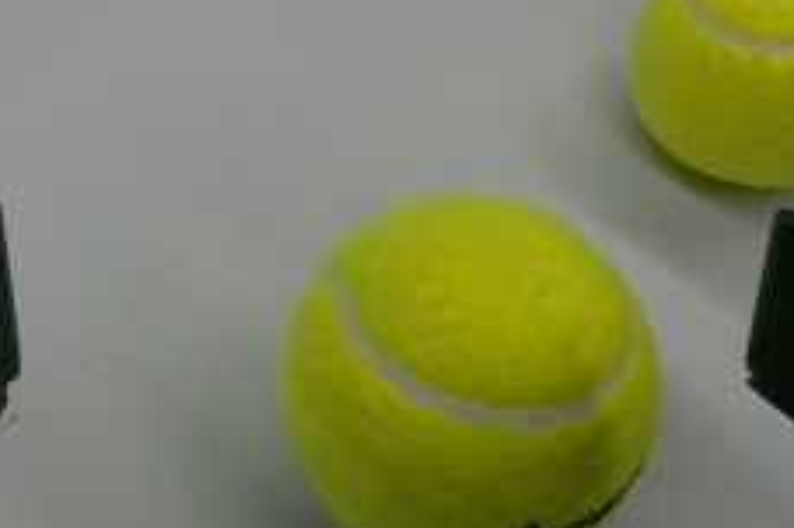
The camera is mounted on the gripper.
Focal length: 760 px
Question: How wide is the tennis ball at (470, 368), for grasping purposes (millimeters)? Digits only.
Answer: 60

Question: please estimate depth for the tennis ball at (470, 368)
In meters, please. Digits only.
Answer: 0.109

